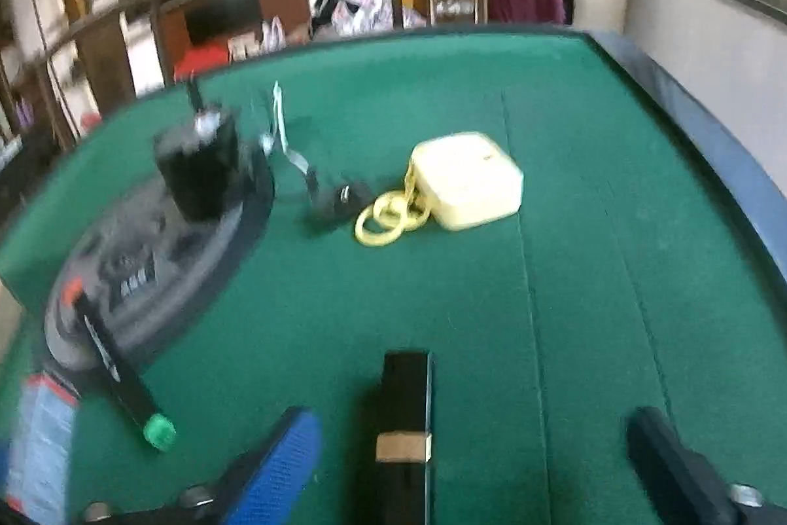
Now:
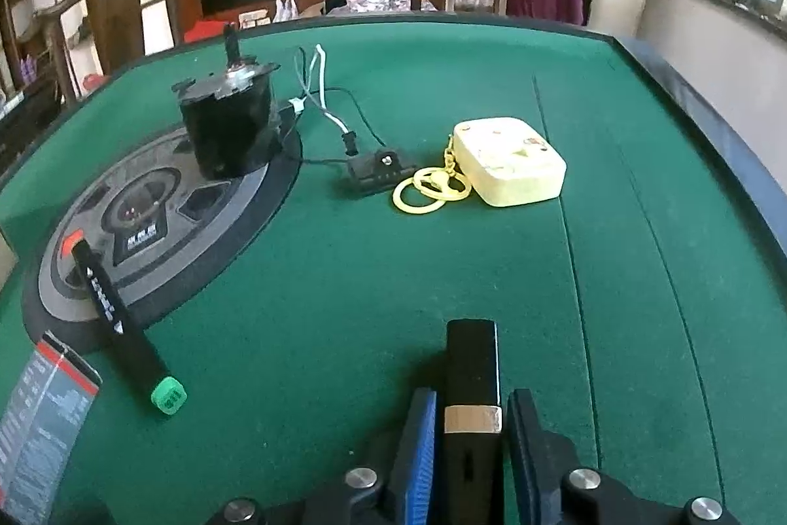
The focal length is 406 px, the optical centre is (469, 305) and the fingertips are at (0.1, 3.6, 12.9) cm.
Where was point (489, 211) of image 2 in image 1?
[448, 234]
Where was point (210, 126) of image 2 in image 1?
[183, 175]
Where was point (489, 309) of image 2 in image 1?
[441, 334]
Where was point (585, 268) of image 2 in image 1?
[543, 284]
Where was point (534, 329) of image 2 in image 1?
[486, 351]
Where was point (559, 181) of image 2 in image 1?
[517, 196]
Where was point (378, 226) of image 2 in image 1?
[342, 259]
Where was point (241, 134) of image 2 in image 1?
[213, 180]
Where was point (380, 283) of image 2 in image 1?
[342, 316]
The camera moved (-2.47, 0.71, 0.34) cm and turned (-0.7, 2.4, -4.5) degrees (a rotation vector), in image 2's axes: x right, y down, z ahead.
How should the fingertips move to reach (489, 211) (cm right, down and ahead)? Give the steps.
Match in image 1: (448, 234)
Lens distortion: small
With the camera's turn undone = (448, 234) rotated by (0.7, -2.4, 4.5) degrees = (437, 227)
Disparity in x = 437 - 489 = -52 px
Pixels from centre = 437 - 469 = -32 px
Depth = (focal length * move right - pixels from centre * move ahead) / disparity = (406 * (-2.47) - (-32) * 0.34) / (-52) = (-1002.82 - (-10.88)) / (-52) = -991.94 / (-52) = 19.1 cm
Right of the camera = (x - centre x) * depth / focal length = (489 - 469) * 19.1 / 406 = 0.9 cm
Down from the camera = (y - centre y) * depth / focal length = (211 - 305) * 19.1 / 406 = -4.4 cm
Offset = (right, down, depth) - fingertips = (0.9, -4.4, 19.1) - (0.1, 3.6, 12.9) = (0.8, -8.0, 6.2) cm
Between the fingers? no
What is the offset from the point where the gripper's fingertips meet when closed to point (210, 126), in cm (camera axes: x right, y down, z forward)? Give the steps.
Match in image 1: (183, 175)
Lens distortion: too large to triangulate
Estimated depth ≈ 17.0 cm
Right of the camera ≈ -14.0 cm
Down from the camera ≈ -9.7 cm
Offset = (right, down, depth) - fingertips = (-14.0, -9.7, 17.0) - (0.1, 3.6, 12.9) = (-14.1, -13.3, 4.1) cm
Between the fingers? no
